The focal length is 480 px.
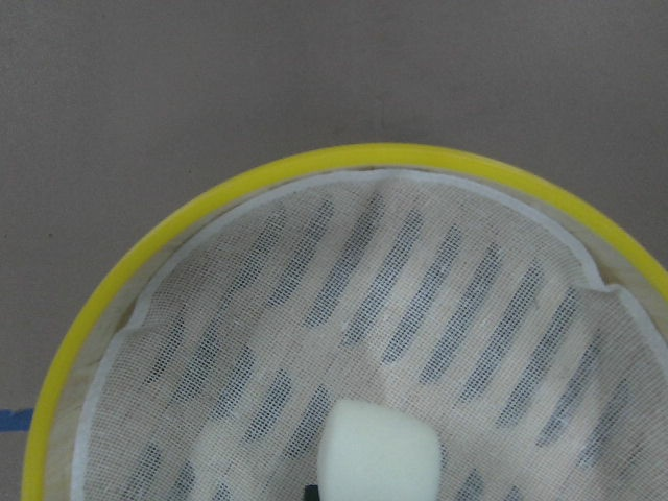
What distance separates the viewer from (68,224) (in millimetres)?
213

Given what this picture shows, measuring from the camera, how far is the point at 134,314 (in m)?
0.17

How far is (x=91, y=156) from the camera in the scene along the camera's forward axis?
212 mm

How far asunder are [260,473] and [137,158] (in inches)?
5.52

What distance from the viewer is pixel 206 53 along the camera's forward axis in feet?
0.68

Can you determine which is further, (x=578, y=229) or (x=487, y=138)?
(x=487, y=138)

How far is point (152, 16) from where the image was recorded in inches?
8.26

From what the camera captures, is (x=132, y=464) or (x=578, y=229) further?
(x=132, y=464)

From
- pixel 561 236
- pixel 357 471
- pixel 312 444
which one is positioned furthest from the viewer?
pixel 312 444

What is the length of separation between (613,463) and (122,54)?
0.25 m

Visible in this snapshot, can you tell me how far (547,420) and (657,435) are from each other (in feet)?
0.12

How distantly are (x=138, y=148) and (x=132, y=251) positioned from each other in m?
0.08

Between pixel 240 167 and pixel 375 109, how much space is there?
6.2 cm

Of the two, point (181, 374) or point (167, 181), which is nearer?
point (181, 374)

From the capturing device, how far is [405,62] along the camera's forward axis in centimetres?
20.3

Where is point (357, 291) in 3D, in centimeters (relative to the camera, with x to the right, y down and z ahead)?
(0.9, 1.5, 18.1)

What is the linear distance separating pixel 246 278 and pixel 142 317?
3.9 centimetres

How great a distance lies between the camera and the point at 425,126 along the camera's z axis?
0.20m

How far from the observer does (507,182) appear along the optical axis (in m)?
0.14

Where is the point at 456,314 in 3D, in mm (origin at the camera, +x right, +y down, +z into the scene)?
(45, 23, 178)

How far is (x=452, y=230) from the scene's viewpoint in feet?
0.57

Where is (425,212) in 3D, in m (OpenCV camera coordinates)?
(0.032, -0.014, 0.172)

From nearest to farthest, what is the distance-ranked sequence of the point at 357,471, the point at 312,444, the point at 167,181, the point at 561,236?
the point at 357,471, the point at 561,236, the point at 312,444, the point at 167,181
